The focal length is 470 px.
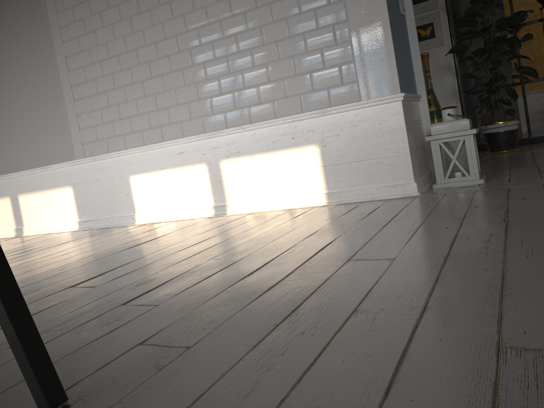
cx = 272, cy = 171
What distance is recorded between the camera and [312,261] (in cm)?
164

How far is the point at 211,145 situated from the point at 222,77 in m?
0.49

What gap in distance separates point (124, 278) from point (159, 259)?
0.28m

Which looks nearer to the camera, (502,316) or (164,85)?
(502,316)

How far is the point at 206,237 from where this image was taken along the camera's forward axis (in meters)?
2.51

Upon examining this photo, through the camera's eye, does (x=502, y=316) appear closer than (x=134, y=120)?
Yes

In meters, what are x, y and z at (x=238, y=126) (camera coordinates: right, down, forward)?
(-0.22, -0.31, 3.18)

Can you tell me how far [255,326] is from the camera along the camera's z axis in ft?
3.68

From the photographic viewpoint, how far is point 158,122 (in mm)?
3499

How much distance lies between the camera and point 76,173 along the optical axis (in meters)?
4.00

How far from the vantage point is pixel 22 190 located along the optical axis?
436 centimetres

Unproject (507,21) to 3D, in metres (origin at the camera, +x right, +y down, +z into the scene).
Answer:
(2.22, -1.41, 4.42)

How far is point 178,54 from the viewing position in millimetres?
3338

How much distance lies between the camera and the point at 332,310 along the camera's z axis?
3.73 ft

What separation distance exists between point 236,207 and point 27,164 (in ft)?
7.35

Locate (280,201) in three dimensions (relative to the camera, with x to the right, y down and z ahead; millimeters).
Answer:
(58, 194, 3122)

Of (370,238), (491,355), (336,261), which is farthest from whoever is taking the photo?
(370,238)

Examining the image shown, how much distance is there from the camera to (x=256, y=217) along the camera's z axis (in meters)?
2.98

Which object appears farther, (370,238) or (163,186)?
(163,186)

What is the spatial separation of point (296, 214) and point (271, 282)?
133 centimetres

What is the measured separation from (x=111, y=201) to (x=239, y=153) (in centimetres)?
131

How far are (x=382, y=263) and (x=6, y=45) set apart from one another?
162 inches

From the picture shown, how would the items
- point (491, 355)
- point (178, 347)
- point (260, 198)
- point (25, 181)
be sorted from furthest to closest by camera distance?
point (25, 181) > point (260, 198) > point (178, 347) > point (491, 355)
